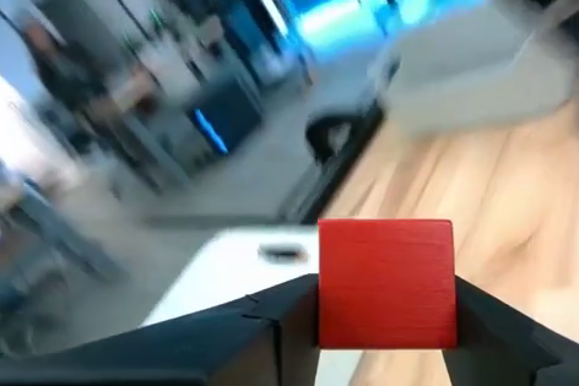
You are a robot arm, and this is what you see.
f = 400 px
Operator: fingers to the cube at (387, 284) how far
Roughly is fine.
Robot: about 2 cm
